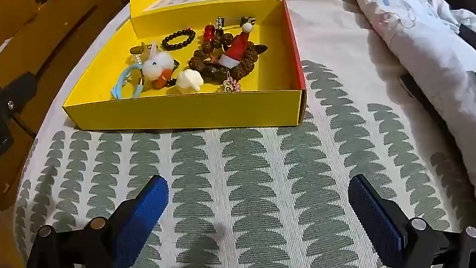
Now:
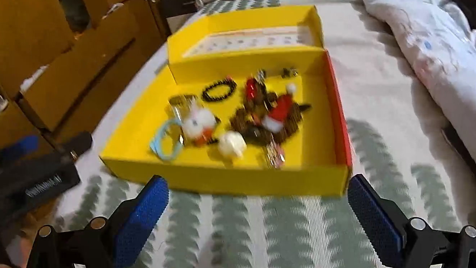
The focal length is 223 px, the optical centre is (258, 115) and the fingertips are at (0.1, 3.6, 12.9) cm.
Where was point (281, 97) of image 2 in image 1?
[237, 37]
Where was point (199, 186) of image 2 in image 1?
[158, 125]
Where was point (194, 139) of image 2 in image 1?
[153, 80]
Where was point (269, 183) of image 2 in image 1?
[225, 110]
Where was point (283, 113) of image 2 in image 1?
[240, 51]
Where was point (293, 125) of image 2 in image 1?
[249, 63]
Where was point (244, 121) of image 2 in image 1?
[202, 61]
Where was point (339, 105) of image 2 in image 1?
[294, 44]
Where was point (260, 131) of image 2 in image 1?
[217, 68]
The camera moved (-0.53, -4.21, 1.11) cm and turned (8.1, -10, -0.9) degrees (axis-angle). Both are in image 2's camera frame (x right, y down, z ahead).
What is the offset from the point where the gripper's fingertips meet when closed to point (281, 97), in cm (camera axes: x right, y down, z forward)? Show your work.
Match in image 1: (237, 37)
Lens distortion: too large to triangulate
Estimated depth ≈ 29.7 cm
Right of the camera = (x − centre x) × depth / focal length = (281 − 258) × 29.7 / 223 = 3.1 cm
Down from the camera = (y − centre y) × depth / focal length = (97 − 115) × 29.7 / 223 = -2.4 cm
Offset = (right, down, depth) − fingertips = (3.1, -2.4, 29.7) − (0.1, 3.6, 12.9) = (3.0, -6.0, 16.8) cm
Between the fingers? no
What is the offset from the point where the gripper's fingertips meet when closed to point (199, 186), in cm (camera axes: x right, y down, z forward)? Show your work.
Match in image 1: (158, 125)
Lens distortion: too large to triangulate
Estimated depth ≈ 25.1 cm
Right of the camera ≈ -7.0 cm
Down from the camera ≈ 8.5 cm
Offset = (right, down, depth) − fingertips = (-7.0, 8.5, 25.1) − (0.1, 3.6, 12.9) = (-7.1, 4.9, 12.2) cm
Between the fingers? no
